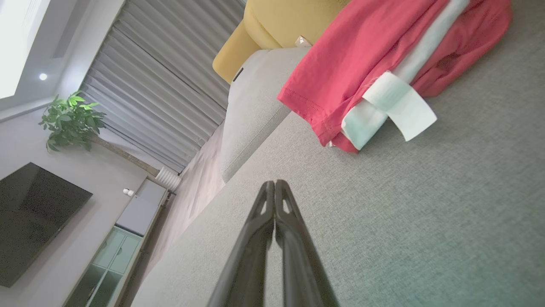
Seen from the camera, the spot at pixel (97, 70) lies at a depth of three thousand one hundred seventy-two millimetres.
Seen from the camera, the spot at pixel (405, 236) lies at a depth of one hundred thirty-four millimetres.
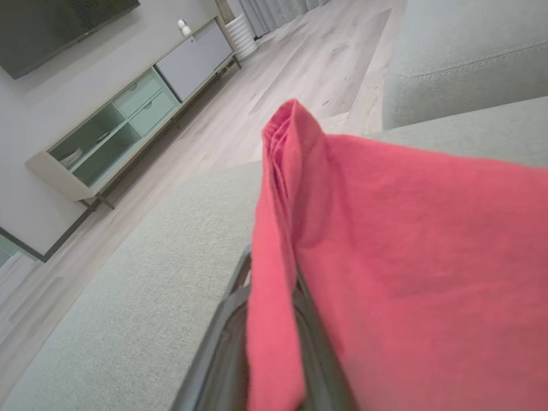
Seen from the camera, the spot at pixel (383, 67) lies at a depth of one thousand three hundred two millimetres.
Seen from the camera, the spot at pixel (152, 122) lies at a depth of two thousand fifty-six millimetres.
